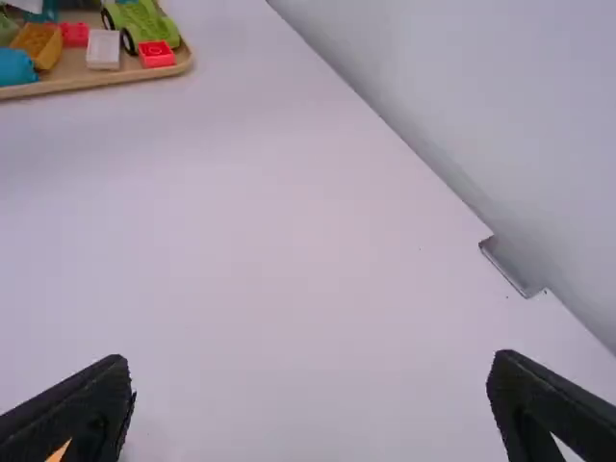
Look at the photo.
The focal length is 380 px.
With depth held fixed, what translation aligns the gripper with the tray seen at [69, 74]? Report lengths in centimeters. Tell me briefly.
Slide 25.6 cm left and 5.3 cm up.
What's the remaining forward stroke to the tray? Report lengths in centimeters. Tell me briefly.
I'd say 36.0 cm.
